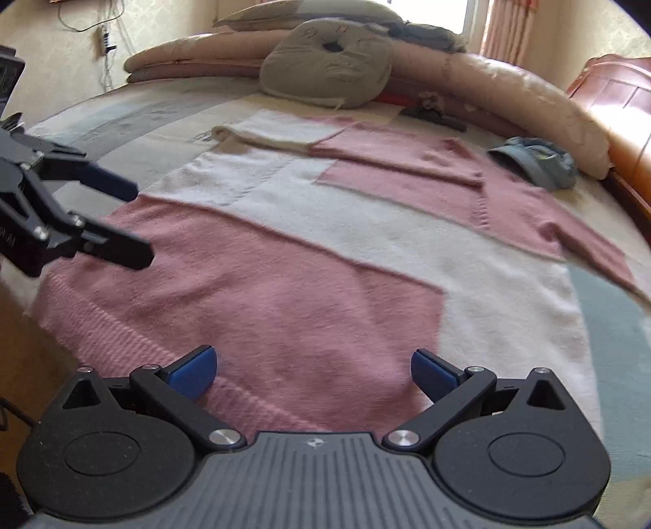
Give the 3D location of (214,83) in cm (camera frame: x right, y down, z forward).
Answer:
(-31.3, -61.3, 76.5)

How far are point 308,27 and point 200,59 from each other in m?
0.497

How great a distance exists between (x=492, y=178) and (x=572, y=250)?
0.162 metres

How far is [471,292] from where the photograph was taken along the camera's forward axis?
0.204m

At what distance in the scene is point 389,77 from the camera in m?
0.672

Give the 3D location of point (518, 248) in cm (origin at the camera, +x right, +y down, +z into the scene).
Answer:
(20.2, -3.2, 25.1)

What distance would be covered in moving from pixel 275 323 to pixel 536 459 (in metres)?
0.148

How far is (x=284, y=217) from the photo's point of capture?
245 millimetres

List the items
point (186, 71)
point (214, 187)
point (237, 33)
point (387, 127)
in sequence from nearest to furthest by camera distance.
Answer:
point (214, 187)
point (387, 127)
point (237, 33)
point (186, 71)

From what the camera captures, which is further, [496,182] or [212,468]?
[496,182]

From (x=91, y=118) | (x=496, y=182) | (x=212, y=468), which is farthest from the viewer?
(x=91, y=118)

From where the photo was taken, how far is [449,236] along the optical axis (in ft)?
0.828

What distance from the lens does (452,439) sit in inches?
1.98

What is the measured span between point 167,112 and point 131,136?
0.517ft

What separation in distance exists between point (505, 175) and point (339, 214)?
13.35 inches

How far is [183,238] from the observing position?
214 mm

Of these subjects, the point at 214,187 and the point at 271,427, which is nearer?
the point at 271,427

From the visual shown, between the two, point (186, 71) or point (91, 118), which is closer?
point (91, 118)

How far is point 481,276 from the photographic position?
0.714 ft

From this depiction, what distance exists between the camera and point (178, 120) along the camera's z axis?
461 millimetres

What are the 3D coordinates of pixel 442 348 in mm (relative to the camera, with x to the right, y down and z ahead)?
(77, 41, 168)

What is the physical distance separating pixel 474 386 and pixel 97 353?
0.189 meters

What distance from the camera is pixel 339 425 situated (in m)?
0.134
